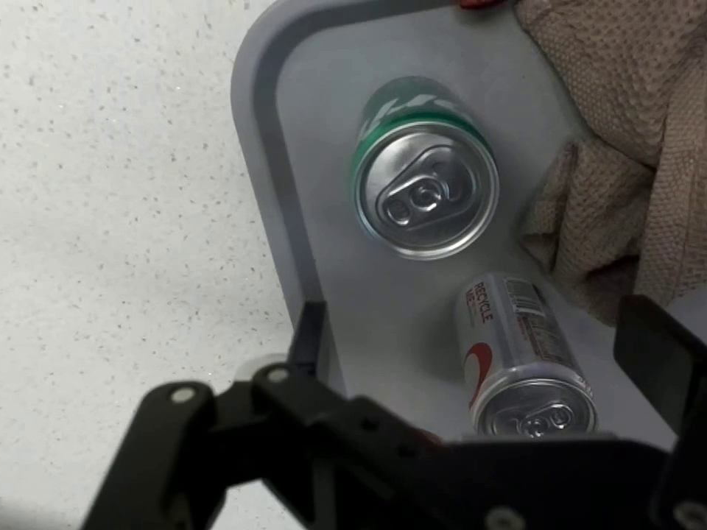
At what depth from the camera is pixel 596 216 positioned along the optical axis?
27.9 centimetres

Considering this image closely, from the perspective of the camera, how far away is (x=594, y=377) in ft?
1.175

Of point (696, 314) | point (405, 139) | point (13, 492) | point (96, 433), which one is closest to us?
point (405, 139)

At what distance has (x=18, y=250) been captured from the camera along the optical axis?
340 mm

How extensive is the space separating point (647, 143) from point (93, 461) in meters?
0.430

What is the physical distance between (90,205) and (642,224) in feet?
1.012

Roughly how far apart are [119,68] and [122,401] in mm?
230

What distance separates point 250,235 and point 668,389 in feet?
0.808

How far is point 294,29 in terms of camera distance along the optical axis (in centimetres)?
26.2

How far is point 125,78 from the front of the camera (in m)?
0.289

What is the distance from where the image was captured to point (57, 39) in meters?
0.282

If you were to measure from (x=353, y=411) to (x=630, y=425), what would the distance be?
35.5 cm

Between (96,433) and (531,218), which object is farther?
(96,433)

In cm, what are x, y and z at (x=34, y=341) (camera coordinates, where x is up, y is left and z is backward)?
(-5.1, 21.4, -37.0)

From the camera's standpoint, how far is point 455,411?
1.236 feet

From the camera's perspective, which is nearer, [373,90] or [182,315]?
[373,90]

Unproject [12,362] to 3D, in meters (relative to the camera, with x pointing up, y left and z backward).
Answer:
(-0.067, 0.235, -0.379)

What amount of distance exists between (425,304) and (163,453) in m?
0.260

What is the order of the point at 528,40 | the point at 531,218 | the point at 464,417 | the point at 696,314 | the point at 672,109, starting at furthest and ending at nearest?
the point at 464,417, the point at 696,314, the point at 531,218, the point at 528,40, the point at 672,109

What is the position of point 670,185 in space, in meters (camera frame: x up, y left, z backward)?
(0.037, -0.147, -0.244)

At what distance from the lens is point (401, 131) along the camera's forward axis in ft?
0.622

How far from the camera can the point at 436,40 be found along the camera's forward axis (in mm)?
269
